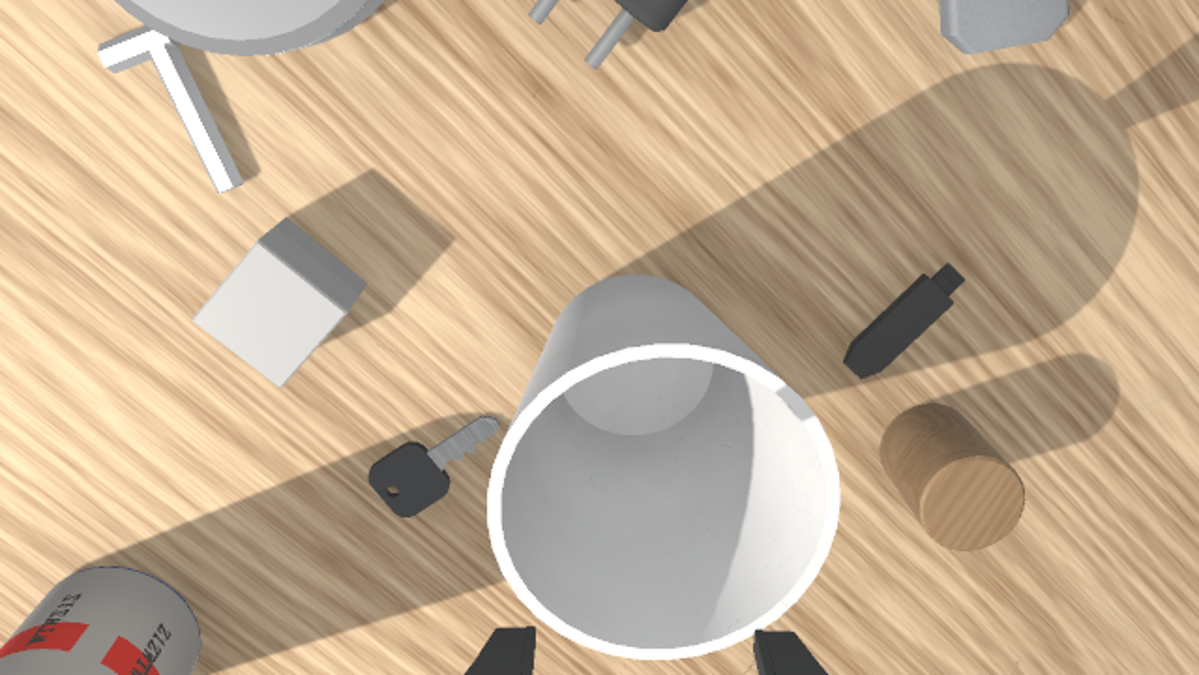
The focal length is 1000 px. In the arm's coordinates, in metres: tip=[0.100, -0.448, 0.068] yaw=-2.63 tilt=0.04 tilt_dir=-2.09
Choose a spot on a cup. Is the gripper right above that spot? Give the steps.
Cup: at (658, 479)
Spot straight below the gripper: (609, 367)
Error right in the picture ≈ 0.014 m
Error up in the picture ≈ -0.025 m
Picture right, in the arm's axes = (cos(yaw), sin(yaw)) = (cos(-2.63), sin(-2.63)) = (-0.872, -0.490)
Picture up, in the arm's axes = (-sin(yaw), cos(yaw)) = (0.490, -0.872)
Move = error right × picture right + error up × picture up = 0.014 × (-0.872, -0.490) + (-0.025) × (0.490, -0.872) = (-0.024, 0.015) m
Goal = tip + move = (0.100, -0.448) + (-0.024, 0.015) = (0.076, -0.433) m
Length of the move = √((-0.024)² + 0.015²) = 0.028 m
Lined up (within 0.02 m)? 0.028 ≥ 0.02, so no
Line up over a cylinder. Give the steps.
Cylinder: at (952, 477)
Spot straight below the gripper: (609, 367)
Error right in the picture ≈ 0.097 m
Error up in the picture ≈ -0.020 m
Picture right, in the arm's axes = (cos(yaw), sin(yaw)) = (cos(-2.63), sin(-2.63)) = (-0.872, -0.490)
Picture up, in the arm's axes = (-sin(yaw), cos(yaw)) = (0.490, -0.872)
Move = error right × picture right + error up × picture up = 0.097 × (-0.872, -0.490) + (-0.020) × (0.490, -0.872) = (-0.094, -0.030) m
Goal = tip + move = (0.100, -0.448) + (-0.094, -0.030) = (0.006, -0.478) m
Length of the move = √((-0.094)² + (-0.030)²) = 0.099 m
Lined up already (within 0.02 m)? 0.099 ≥ 0.02, so no
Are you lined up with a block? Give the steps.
Block: at (280, 302)
Spot straight below the gripper: (609, 367)
Error right in the picture ≈ -0.090 m
Error up in the picture ≈ 0.029 m
Picture right, in the arm's axes = (cos(yaw), sin(yaw)) = (cos(-2.63), sin(-2.63)) = (-0.872, -0.490)
Picture up, in the arm's axes = (-sin(yaw), cos(yaw)) = (0.490, -0.872)
Move = error right × picture right + error up × picture up = -0.090 × (-0.872, -0.490) + 0.029 × (0.490, -0.872) = (0.093, 0.019) m
Goal = tip + move = (0.100, -0.448) + (0.093, 0.019) = (0.193, -0.429) m
Length of the move = √(0.093² + 0.019²) = 0.095 m
Lined up (within 0.02 m)? 0.095 ≥ 0.02, so no
